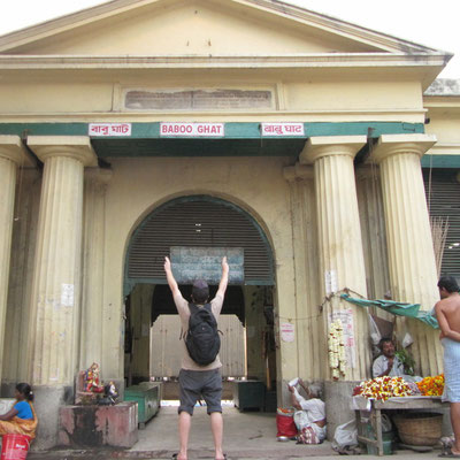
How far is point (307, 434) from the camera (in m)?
8.35
